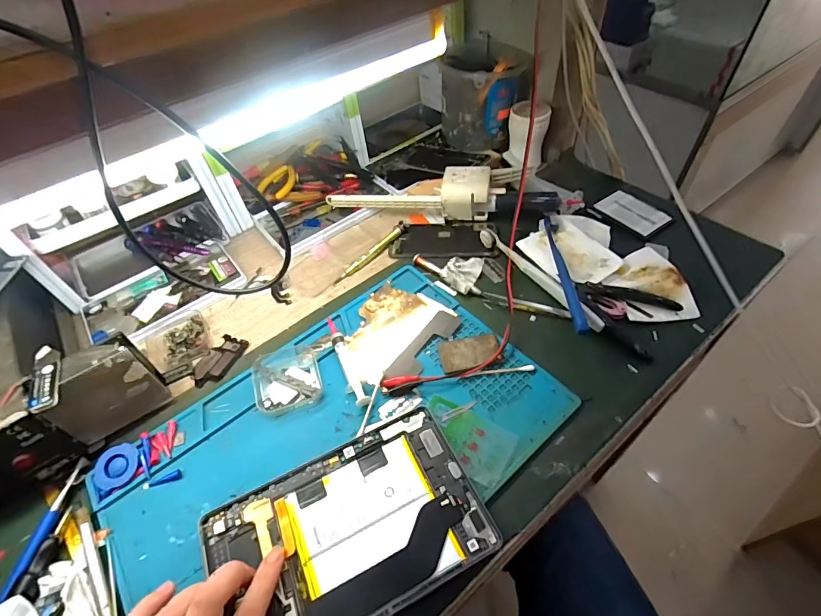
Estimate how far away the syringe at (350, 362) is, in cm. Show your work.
Opposite edges: (327, 318), (365, 406)
True size across the view ≈ 9.6 cm
Apparent size = sqrt((365 - 327)^2 + (406 - 318)^2) = 96 px
Focal length ≈ 420 px
Depth = focal length * true size / apparent size = 420 * 9.6 / 96 = 42.0 cm
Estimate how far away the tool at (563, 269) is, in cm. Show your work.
Opposite edges: (544, 217), (584, 333)
True size across the view ≈ 13.5 cm
Apparent size = sqrt((584 - 544)^2 + (333 - 217)^2) = 123 px
Depth = focal length * true size / apparent size = 420 * 13.5 / 123 = 46.1 cm
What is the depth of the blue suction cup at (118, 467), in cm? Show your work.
Opposite edges: (115, 446), (115, 489)
True size across the view ≈ 3.8 cm
Apparent size = 489 - 446 = 43 px
Depth = focal length * true size / apparent size = 420 * 3.8 / 43 = 37.1 cm
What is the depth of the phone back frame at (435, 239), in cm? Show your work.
Opposite edges: (388, 253), (494, 250)
True size across the view ≈ 13.3 cm
Apparent size = sqrt((494 - 388)^2 + (253 - 250)^2) = 106 px
Depth = focal length * true size / apparent size = 420 * 13.3 / 106 = 52.7 cm
